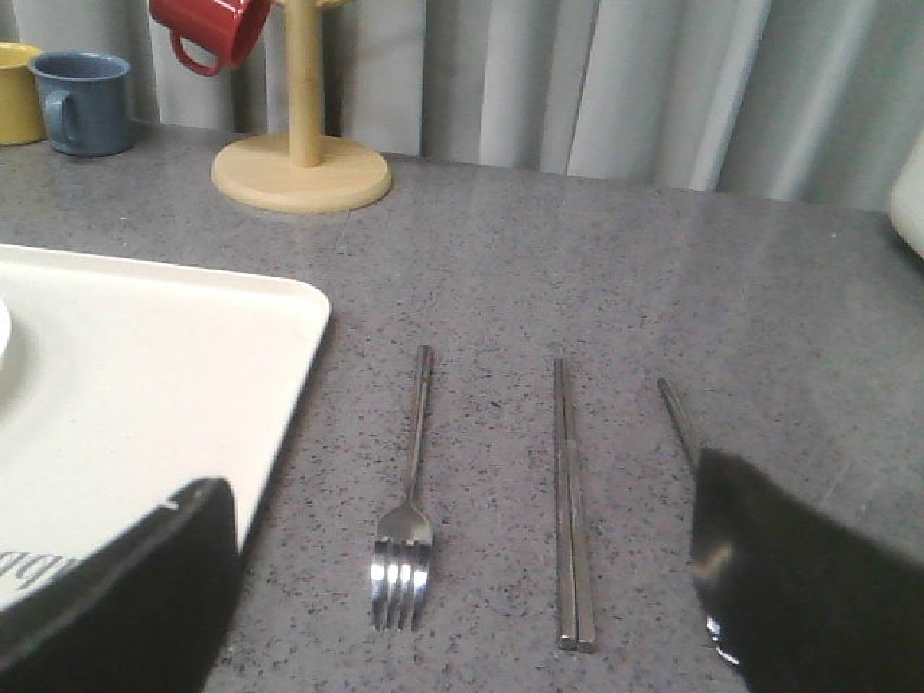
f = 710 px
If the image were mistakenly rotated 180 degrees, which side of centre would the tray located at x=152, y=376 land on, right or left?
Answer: Right.
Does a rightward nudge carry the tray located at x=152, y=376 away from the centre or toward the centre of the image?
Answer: Toward the centre.
